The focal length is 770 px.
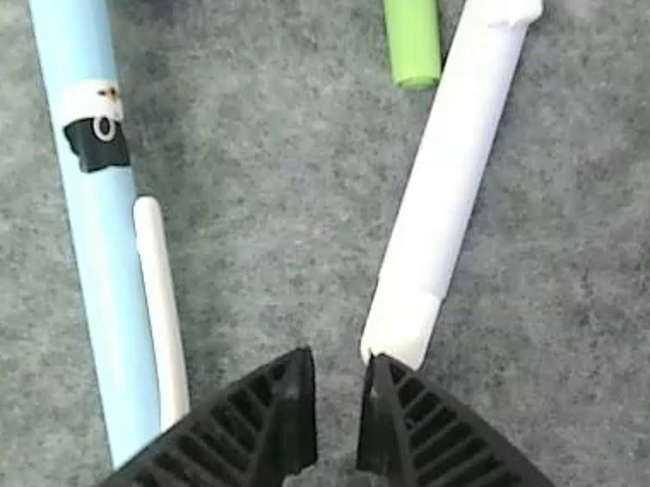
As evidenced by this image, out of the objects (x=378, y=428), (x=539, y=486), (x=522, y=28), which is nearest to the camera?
(x=539, y=486)

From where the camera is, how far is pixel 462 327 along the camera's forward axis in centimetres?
13.8

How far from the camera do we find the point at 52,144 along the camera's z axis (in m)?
0.139

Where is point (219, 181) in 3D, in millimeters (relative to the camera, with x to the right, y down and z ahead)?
(-19, -11, 139)

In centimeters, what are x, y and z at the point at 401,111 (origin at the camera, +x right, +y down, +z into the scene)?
(1.4, -2.4, 14.2)

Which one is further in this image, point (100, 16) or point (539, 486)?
point (100, 16)

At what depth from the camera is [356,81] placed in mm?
142

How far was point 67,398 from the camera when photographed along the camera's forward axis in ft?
0.442

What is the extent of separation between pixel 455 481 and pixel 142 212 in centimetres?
6.4

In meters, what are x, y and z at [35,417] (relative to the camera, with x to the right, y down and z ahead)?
(-0.049, 0.030, 0.134)

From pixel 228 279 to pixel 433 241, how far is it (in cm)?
3.7

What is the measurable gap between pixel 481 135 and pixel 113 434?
7.8 cm

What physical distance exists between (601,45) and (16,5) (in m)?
0.106

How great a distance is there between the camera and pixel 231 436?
10.7cm

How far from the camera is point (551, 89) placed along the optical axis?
0.469 ft

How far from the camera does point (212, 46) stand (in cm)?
14.1

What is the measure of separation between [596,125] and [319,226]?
2.19 inches

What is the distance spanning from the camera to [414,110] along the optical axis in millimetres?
142

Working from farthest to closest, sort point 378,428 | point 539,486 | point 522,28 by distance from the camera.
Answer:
point 522,28
point 378,428
point 539,486

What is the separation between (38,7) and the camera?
122mm

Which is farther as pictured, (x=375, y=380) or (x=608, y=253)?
(x=608, y=253)

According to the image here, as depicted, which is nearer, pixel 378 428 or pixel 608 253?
pixel 378 428

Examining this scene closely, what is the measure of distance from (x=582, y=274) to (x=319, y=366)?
51 mm
